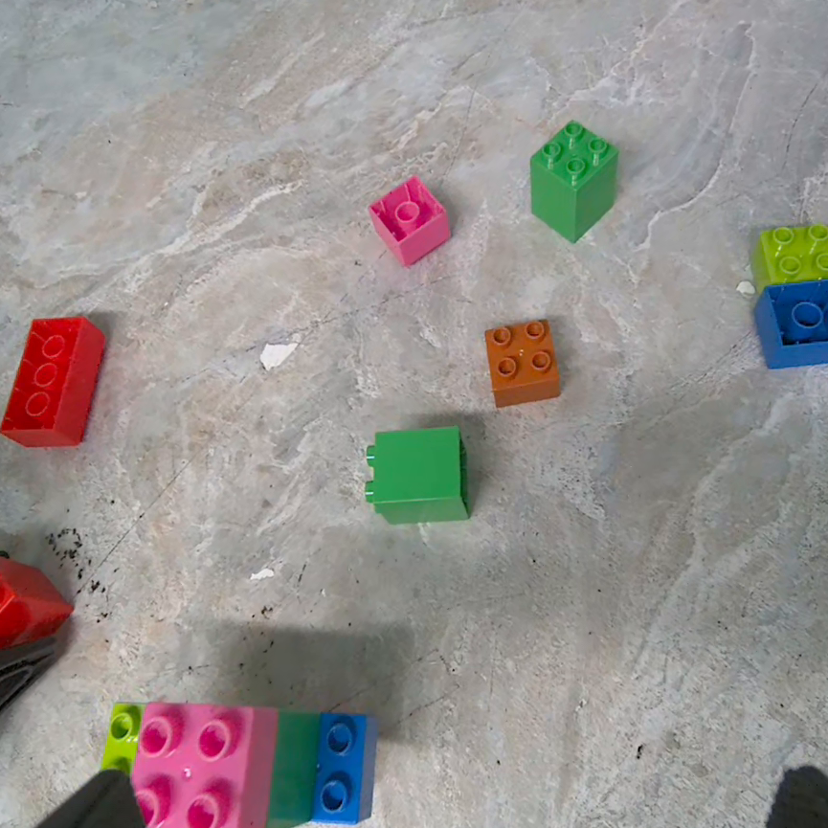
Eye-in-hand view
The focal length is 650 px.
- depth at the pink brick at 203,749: 6.6 inches
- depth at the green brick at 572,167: 13.0 inches
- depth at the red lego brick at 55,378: 13.4 inches
